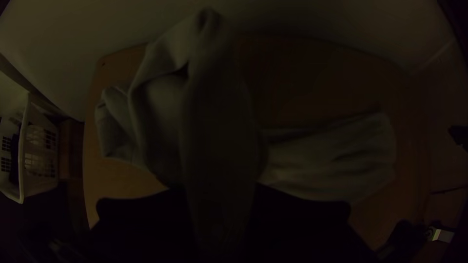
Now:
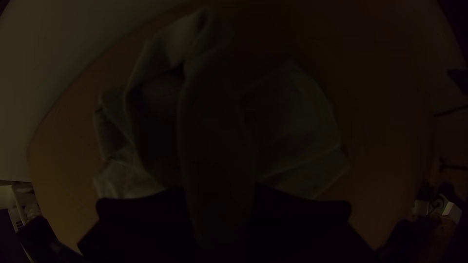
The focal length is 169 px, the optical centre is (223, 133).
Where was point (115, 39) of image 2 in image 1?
[288, 30]
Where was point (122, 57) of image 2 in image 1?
[293, 47]
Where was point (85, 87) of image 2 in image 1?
[250, 45]
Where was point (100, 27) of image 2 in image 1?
[291, 14]
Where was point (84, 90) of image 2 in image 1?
[249, 47]
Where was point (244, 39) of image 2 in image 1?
[364, 85]
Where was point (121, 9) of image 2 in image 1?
[310, 16]
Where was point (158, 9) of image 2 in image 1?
[321, 33]
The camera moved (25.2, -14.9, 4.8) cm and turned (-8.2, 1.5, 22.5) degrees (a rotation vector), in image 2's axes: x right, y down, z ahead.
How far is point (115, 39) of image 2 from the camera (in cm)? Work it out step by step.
Match in image 1: (288, 30)
Lens distortion: too large to triangulate
Depth by eye ≈ 24.9 cm
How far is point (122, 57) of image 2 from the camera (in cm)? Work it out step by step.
Match in image 1: (293, 47)
Lens distortion: too large to triangulate
Depth by eye ≈ 25.7 cm
